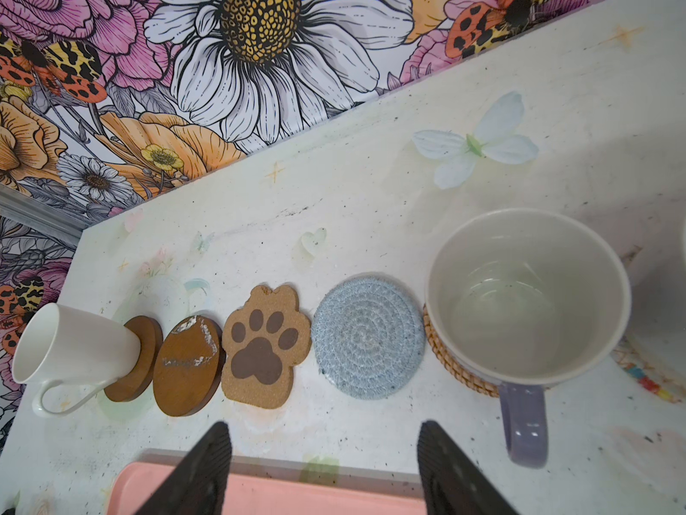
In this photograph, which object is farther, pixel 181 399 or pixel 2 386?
pixel 2 386

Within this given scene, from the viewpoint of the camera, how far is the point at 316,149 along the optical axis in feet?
1.281

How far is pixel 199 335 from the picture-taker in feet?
1.093

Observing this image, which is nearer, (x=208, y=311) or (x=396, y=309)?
(x=396, y=309)

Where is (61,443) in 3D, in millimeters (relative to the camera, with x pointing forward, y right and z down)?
(377, -405, 249)

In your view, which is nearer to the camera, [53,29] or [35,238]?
[53,29]

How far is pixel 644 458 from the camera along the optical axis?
177mm

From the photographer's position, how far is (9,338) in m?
0.504

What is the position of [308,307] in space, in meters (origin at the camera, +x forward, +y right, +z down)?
(0.304, -0.038, 0.050)

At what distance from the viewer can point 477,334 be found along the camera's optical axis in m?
0.223

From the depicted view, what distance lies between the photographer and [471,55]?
0.372 m

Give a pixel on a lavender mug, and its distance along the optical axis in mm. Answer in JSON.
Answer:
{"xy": [528, 298], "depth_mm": 220}

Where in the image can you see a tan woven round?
[450,361]

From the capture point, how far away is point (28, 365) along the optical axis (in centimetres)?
29.7

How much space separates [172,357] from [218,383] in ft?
0.255

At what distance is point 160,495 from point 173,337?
0.342 m

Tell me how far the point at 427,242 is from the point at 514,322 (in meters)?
0.095

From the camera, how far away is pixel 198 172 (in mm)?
515

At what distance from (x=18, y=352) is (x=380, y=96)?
51.7 centimetres
